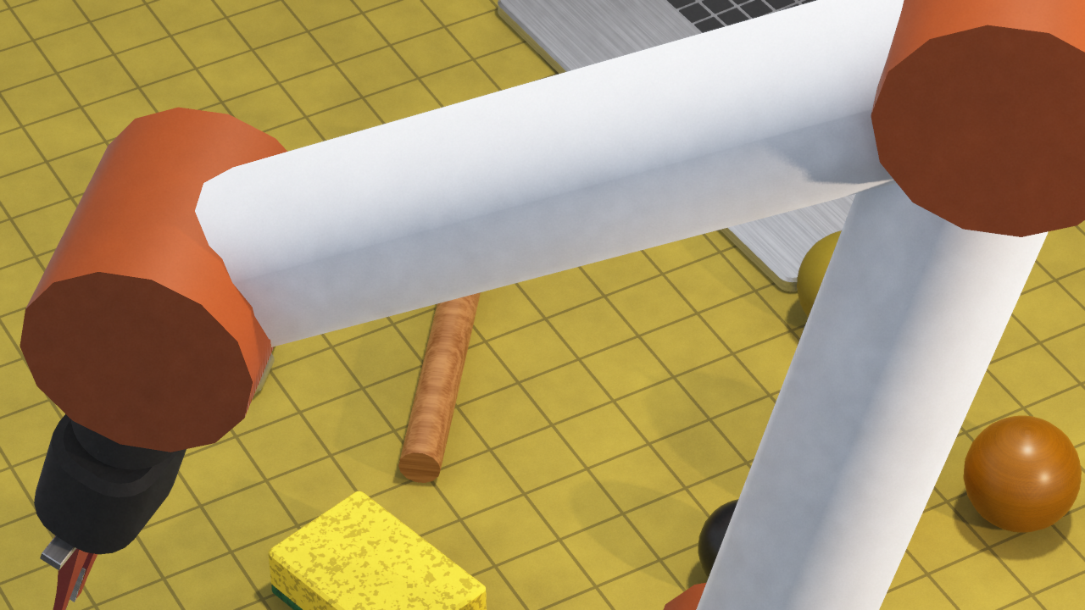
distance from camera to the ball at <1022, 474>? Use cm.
177

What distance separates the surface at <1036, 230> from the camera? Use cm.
124

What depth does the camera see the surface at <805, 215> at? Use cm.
200

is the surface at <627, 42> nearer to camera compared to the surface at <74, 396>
no

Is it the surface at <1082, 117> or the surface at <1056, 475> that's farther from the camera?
surface at <1056, 475>

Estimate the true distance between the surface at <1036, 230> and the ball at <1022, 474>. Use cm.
54

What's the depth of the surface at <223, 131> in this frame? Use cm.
138

